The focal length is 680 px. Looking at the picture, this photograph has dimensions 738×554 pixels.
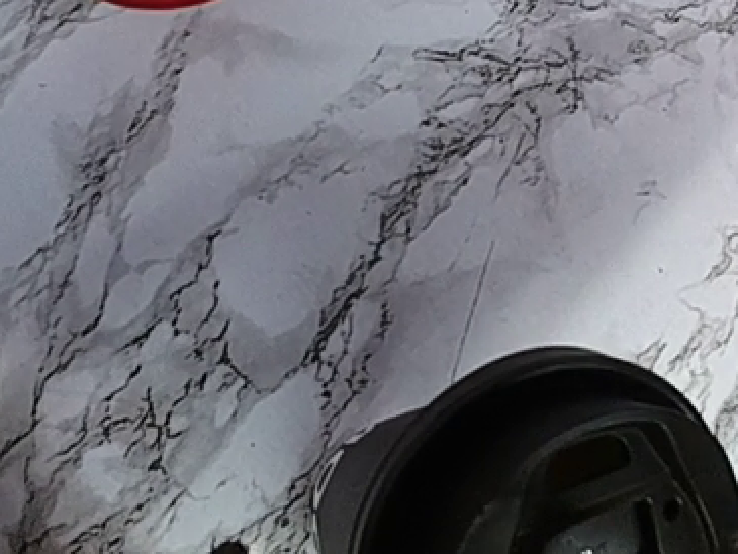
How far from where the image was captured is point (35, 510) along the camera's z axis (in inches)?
7.57

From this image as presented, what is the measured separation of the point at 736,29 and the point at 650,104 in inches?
3.82

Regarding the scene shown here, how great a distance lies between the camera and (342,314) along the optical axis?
0.232 metres

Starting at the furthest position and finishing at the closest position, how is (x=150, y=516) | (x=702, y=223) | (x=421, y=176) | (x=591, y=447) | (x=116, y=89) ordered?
1. (x=702, y=223)
2. (x=421, y=176)
3. (x=116, y=89)
4. (x=150, y=516)
5. (x=591, y=447)

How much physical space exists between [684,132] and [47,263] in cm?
27.4

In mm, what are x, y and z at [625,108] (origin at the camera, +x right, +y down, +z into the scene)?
(114, -75, 283)

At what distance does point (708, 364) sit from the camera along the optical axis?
26.9 centimetres

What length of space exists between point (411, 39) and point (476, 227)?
80mm

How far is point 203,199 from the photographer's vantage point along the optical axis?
0.226 metres

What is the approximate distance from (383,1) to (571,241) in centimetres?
12.3

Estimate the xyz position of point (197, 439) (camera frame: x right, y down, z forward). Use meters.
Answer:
(-0.056, 0.052, 0.211)

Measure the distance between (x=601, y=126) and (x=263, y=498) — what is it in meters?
0.202

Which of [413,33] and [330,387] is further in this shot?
[413,33]

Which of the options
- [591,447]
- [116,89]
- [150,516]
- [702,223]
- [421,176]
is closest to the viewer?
[591,447]

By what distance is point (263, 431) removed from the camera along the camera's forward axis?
0.217 meters

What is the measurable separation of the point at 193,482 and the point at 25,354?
6.7 cm

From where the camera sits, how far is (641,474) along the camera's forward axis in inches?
4.46

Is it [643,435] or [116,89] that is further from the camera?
[116,89]

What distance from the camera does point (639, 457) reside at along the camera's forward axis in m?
0.113

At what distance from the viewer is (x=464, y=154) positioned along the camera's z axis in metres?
0.256

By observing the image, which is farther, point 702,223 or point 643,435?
point 702,223

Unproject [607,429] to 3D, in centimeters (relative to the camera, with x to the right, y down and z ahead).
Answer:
(4.0, 2.6, 10.9)

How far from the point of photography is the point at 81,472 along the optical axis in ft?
0.653
